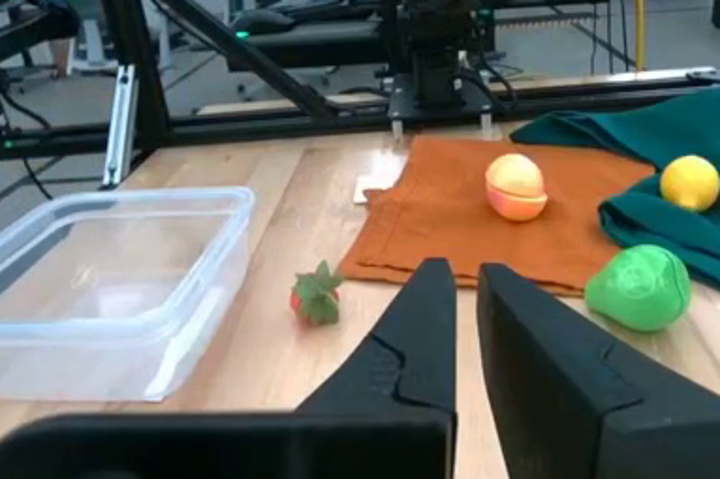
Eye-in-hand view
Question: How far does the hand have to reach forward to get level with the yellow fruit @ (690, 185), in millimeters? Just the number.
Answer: 352

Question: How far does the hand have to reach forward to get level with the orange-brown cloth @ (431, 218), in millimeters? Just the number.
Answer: 372

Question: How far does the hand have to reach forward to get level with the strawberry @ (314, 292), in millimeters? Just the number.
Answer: 249

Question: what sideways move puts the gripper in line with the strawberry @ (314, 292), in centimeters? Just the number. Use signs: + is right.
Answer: -6.3

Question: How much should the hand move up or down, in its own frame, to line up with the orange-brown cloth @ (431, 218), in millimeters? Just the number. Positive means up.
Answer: -150

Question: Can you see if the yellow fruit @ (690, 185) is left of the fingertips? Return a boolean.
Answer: false

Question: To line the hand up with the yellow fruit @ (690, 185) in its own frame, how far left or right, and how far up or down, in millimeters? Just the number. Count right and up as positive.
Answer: 221, -112

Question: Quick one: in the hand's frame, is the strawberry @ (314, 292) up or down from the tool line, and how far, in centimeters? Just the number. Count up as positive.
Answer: -14.7

